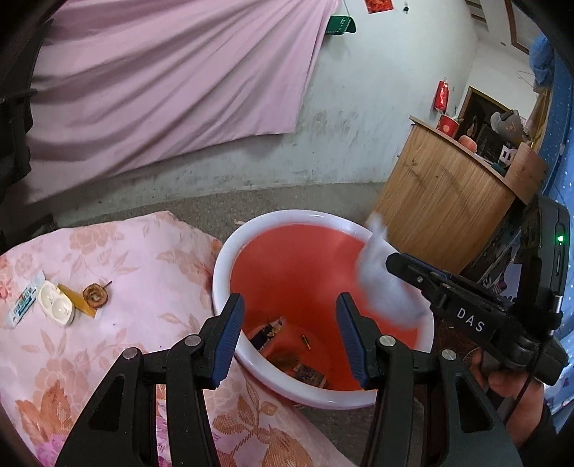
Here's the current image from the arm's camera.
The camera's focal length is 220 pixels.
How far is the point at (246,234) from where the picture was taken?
~26.8 cm
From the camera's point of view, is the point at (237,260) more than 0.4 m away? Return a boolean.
false
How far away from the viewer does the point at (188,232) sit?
~26.3 cm
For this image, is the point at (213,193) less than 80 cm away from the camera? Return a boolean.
false
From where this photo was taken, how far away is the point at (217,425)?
~9.5 cm
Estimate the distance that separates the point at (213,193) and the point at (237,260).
~99.8 cm
